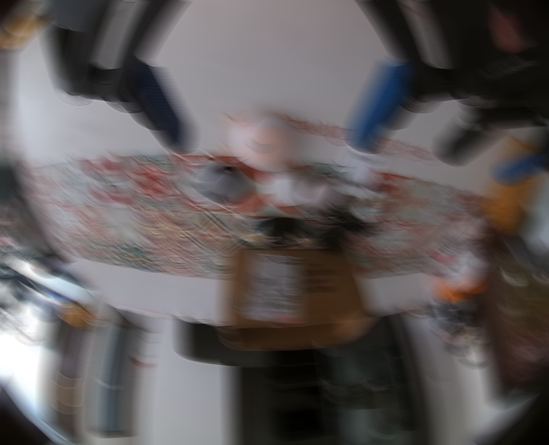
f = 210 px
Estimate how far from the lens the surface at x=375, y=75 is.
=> Somewhere near 21.1 centimetres.
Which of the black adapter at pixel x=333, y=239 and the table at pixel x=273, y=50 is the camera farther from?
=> Probably the black adapter.
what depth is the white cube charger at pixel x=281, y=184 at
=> It's roughly 27.3 centimetres from the lens.
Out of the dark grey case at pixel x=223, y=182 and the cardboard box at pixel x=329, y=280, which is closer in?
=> The dark grey case, I think.
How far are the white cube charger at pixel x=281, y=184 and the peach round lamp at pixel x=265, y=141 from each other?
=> Around 6.5 centimetres, point to point.
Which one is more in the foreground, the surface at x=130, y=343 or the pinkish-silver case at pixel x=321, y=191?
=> The pinkish-silver case at pixel x=321, y=191, by the look of it.
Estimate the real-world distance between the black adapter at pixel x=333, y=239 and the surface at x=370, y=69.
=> Around 27.0 centimetres, point to point.
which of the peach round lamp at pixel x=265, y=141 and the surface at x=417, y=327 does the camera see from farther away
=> The surface at x=417, y=327 is deeper.
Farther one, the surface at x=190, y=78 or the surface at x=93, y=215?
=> That's the surface at x=93, y=215.
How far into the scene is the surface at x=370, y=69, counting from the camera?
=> Close to 20.5 centimetres.
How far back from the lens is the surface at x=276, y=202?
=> It's 29.1 centimetres away.
